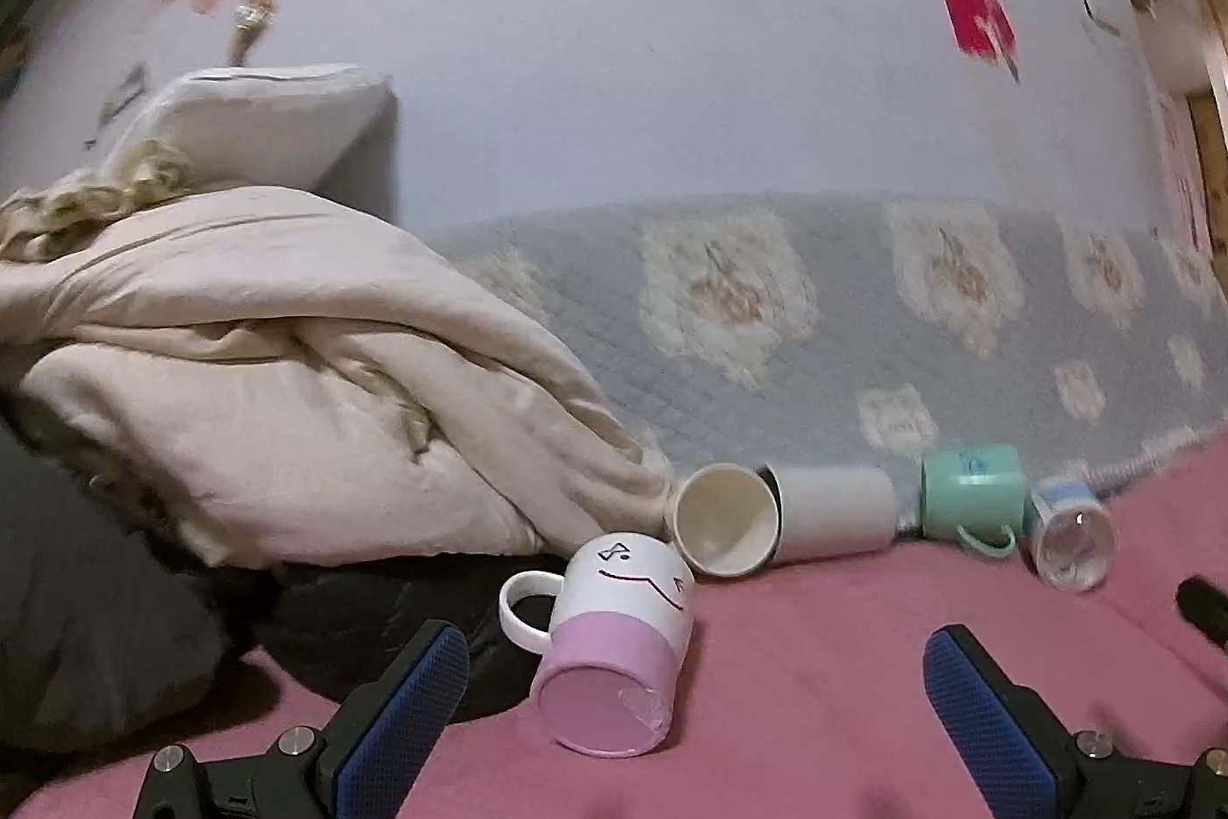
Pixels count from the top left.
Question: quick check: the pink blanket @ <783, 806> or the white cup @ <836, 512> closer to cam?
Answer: the pink blanket

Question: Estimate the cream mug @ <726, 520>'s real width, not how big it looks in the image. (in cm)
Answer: 8.4 centimeters

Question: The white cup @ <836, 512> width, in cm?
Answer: 7.4 centimeters

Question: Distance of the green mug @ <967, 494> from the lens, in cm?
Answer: 41.9 centimeters

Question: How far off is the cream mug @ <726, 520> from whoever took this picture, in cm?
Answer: 41.0 centimeters

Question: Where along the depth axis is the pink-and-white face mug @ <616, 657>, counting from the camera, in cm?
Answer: 21.8 centimeters

